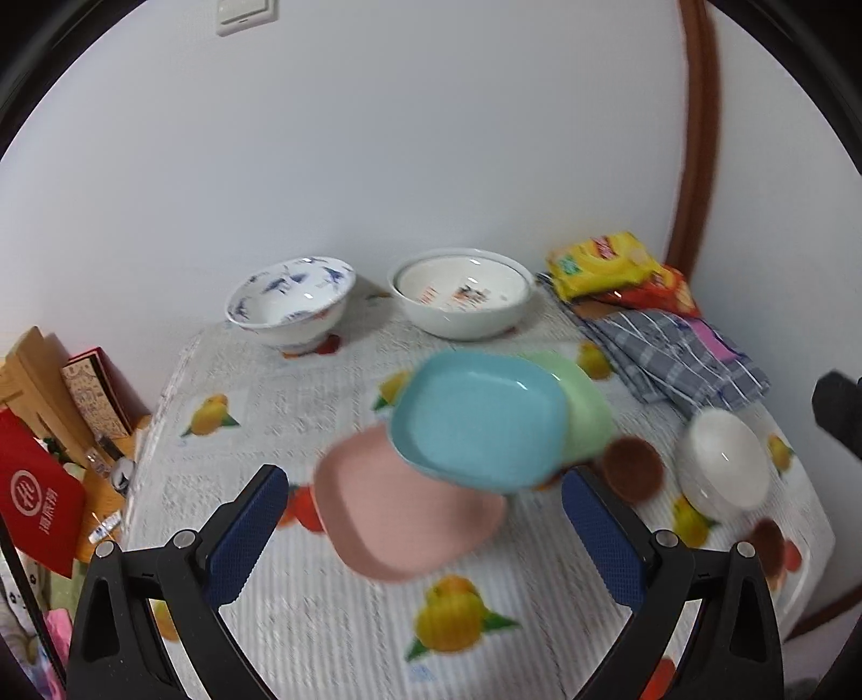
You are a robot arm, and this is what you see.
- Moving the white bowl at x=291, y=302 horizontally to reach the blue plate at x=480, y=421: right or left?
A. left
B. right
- B
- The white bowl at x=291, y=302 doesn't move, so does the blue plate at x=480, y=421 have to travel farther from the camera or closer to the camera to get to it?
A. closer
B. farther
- B
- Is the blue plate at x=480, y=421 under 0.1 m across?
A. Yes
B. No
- B
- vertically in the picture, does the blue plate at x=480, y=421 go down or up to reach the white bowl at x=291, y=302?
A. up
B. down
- A
